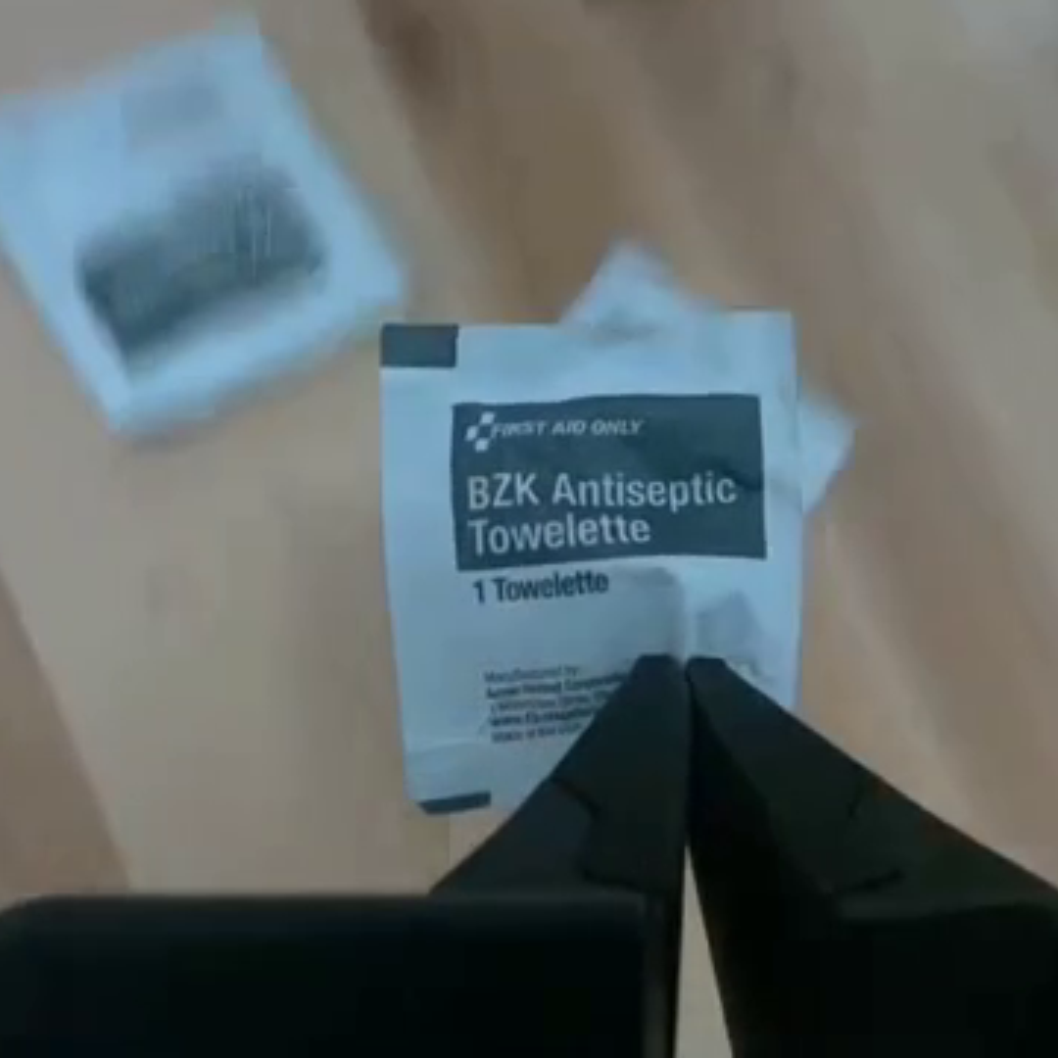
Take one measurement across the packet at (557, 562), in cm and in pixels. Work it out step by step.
Actual size ≈ 4.9 cm
Opposite edges: (388, 570), (799, 552)
Size in pixels = √((799 - 388)² + (570 - 552)²) = 411 px
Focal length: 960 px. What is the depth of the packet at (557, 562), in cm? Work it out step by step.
Depth = focal length × actual size / size in pixels = 960 × 4.9 / 411 = 11.4 cm
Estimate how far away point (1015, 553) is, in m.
0.185
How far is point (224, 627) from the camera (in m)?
0.147
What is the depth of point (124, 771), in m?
0.140
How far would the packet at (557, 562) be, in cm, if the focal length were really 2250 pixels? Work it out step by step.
Depth = focal length × actual size / size in pixels = 2250 × 4.9 / 411 = 26.8 cm
